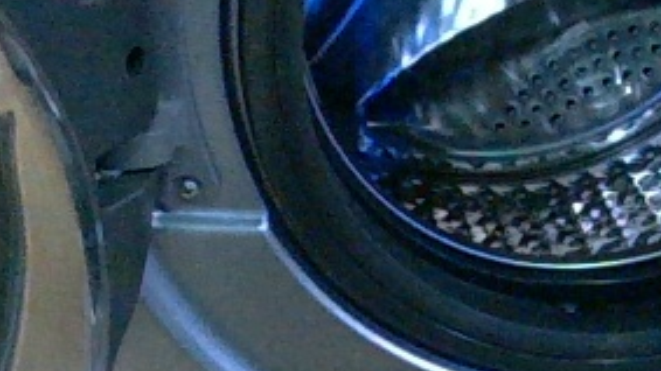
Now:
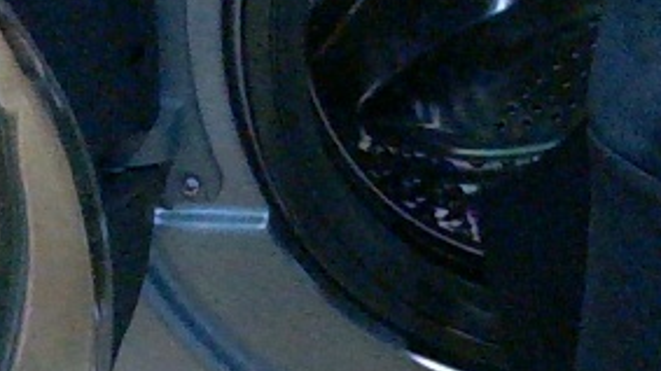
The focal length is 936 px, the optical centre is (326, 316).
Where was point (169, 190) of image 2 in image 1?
[167, 192]
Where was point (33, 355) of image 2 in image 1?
[31, 358]
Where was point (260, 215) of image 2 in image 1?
[259, 218]
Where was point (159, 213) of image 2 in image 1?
[157, 216]
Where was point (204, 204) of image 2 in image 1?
[202, 206]
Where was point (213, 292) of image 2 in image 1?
[212, 294]
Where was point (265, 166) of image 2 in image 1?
[263, 168]
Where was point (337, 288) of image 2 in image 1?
[336, 289]
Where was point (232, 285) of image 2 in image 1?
[230, 287]
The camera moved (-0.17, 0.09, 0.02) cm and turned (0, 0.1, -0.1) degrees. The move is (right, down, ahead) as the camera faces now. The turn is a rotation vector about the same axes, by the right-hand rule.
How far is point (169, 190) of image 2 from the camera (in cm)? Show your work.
In image 1: (167, 192)
Lens distortion: small
Corrected for the turn = (167, 192) rotated by (0, -0.1, 0.1) degrees = (166, 192)
Parallax in x = 166 - 169 = -3 px, too small to triangulate
Estimated depth ≈ 45.1 cm
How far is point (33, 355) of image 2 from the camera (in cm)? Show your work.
In image 1: (31, 358)
Lens distortion: small
Corrected for the turn = (31, 358) rotated by (0, -0.1, 0.1) degrees = (29, 358)
Parallax in x = 29 - 33 = -4 px, too small to triangulate
Estimated depth ≈ 32.5 cm
